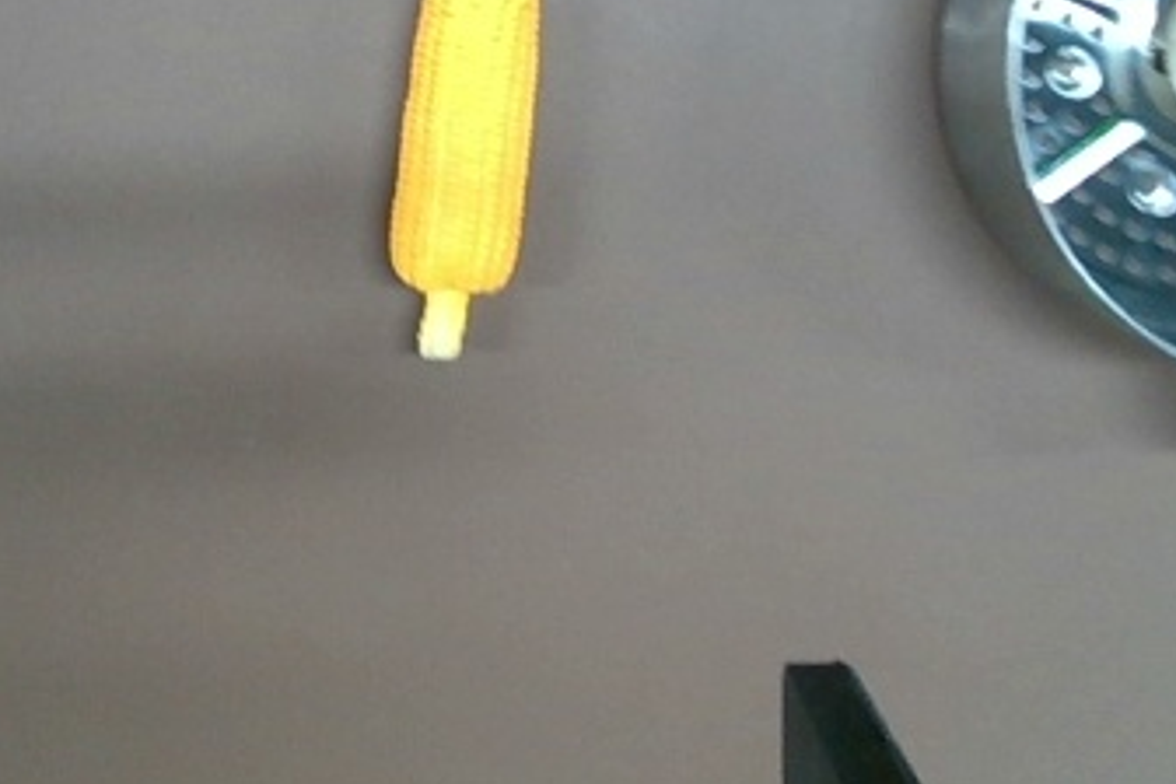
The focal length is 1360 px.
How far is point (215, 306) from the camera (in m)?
0.556
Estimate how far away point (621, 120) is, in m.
0.545
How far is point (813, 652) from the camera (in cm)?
57.6
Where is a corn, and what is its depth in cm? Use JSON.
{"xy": [481, 89], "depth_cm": 50.0}
